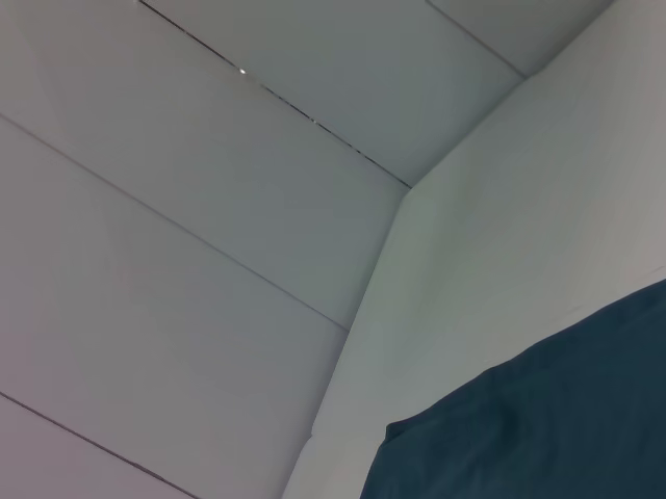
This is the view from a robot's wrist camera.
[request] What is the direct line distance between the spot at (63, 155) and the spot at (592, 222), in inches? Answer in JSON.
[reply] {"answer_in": 34.5}
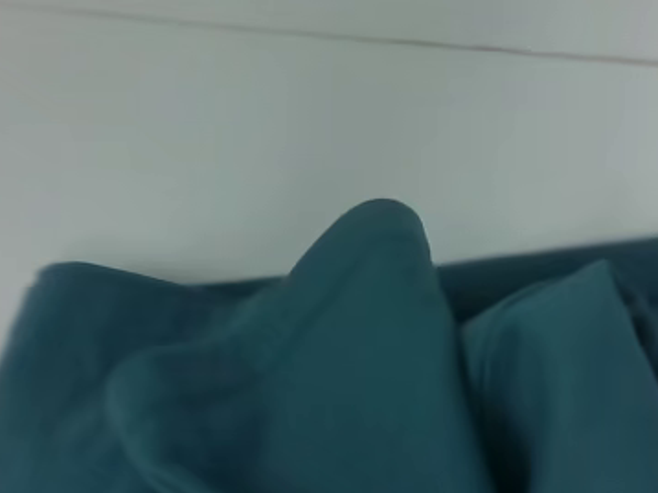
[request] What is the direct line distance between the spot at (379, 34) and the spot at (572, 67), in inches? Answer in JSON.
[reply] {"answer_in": 3.0}
